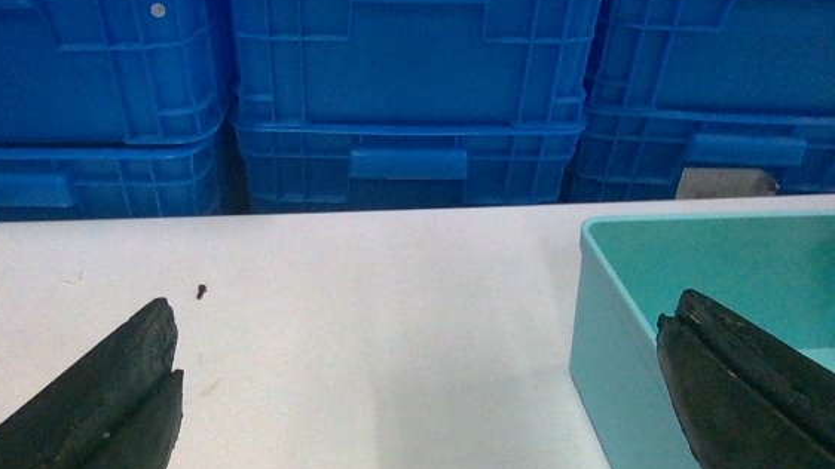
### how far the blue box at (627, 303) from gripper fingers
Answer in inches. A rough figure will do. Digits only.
8

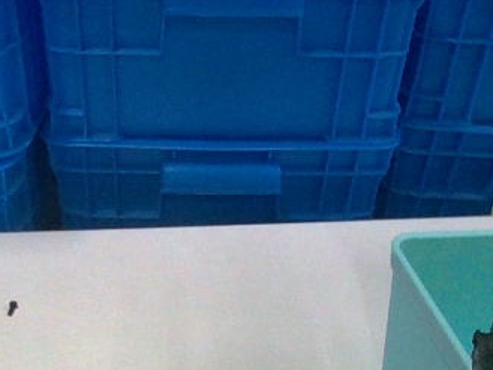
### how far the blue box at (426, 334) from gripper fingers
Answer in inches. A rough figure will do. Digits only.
8

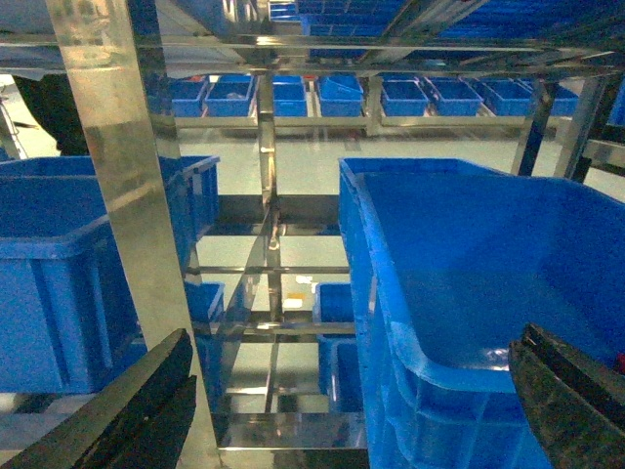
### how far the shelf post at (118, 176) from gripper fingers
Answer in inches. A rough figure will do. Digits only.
7

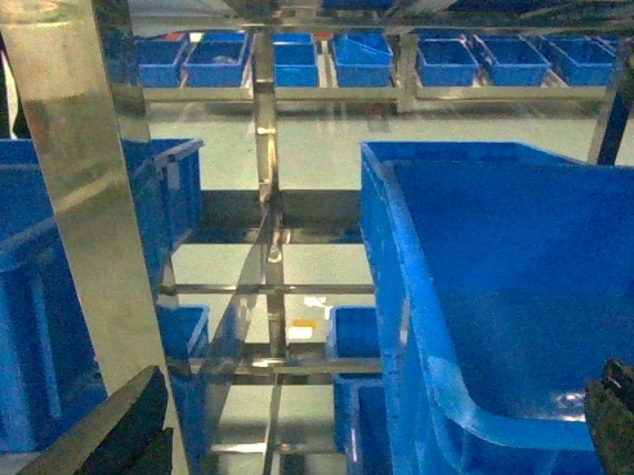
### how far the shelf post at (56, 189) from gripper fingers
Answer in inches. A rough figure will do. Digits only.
8

